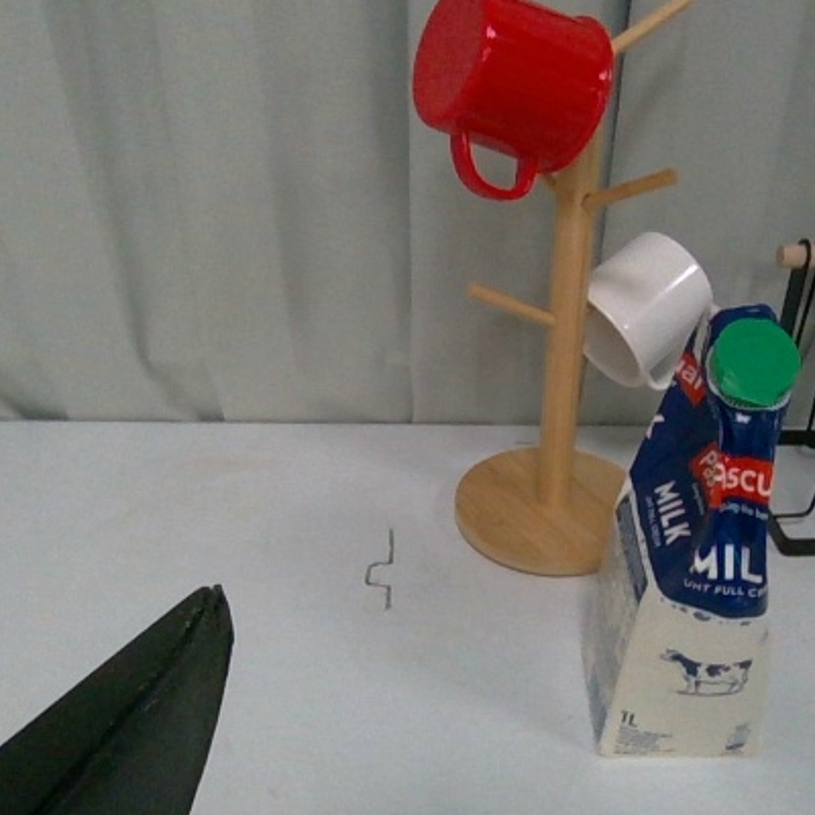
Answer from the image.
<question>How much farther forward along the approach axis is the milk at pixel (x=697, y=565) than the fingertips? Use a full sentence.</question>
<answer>Only counting the approach direction, the milk at pixel (x=697, y=565) is forward of the fingertip plane by 159 millimeters.</answer>
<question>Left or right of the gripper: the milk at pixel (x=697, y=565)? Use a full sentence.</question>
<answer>The side of the gripper that the milk at pixel (x=697, y=565) is on is the right.</answer>
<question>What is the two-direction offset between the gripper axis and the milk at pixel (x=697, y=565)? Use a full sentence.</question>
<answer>In the gripper's own frame, pointing the fingers straight at the milk at pixel (x=697, y=565) calls for a shift of 75 millimeters to the right and 128 millimeters down.</answer>
